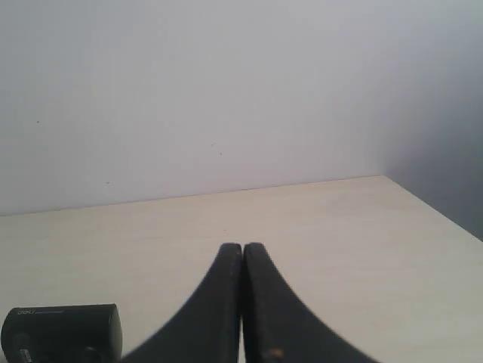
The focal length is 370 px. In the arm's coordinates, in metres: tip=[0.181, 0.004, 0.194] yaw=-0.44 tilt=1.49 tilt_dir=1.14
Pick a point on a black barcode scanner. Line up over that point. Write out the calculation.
Black barcode scanner: pixel (56, 334)
Spot straight below the gripper: below the image
Offset right in the image ~ -0.158 m
Offset up in the image ~ 0.128 m
Image right, in the arm's axes = (cos(yaw), sin(yaw)) = (cos(-0.44), sin(-0.44)) = (0.905, -0.426)
Image up, in the arm's axes = (-sin(yaw), cos(yaw)) = (0.426, 0.905)
Move = offset right * image right + offset up * image up = -0.158 * (0.905, -0.426) + 0.128 * (0.426, 0.905) = (-0.088, 0.183) m
Goal = tip + move = (0.181, 0.004) + (-0.088, 0.183) = (0.093, 0.187) m
Distance to move = sqrt((-0.088)**2 + 0.183**2) = 0.203 m
Lined up already (within 0.02 m)? 0.203 >= 0.02, so no
